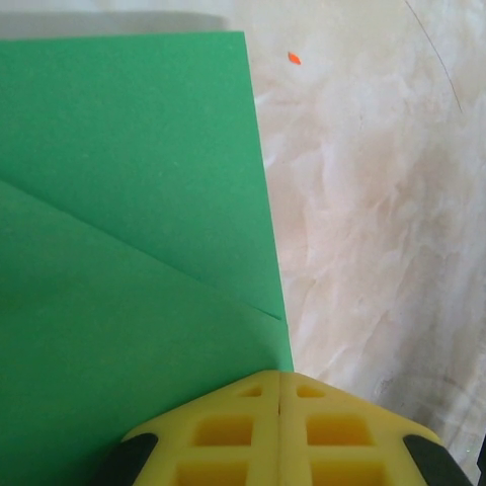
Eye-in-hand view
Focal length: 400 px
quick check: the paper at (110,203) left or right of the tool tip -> left
